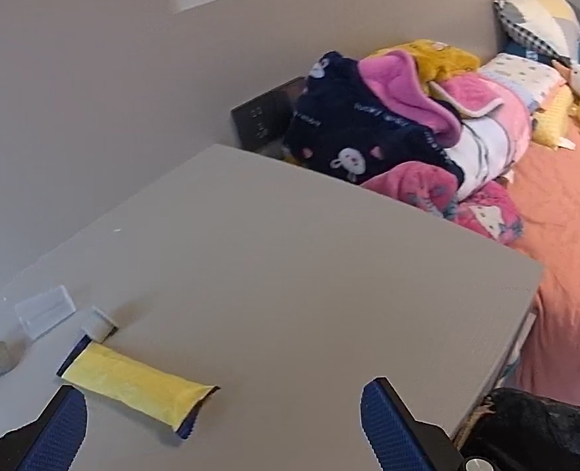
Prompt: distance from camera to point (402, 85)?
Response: about 54.3 cm

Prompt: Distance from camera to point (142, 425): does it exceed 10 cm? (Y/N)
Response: Y

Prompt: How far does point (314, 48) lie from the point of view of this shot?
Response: about 69.8 cm

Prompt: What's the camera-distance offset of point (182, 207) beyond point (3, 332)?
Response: about 12.2 cm

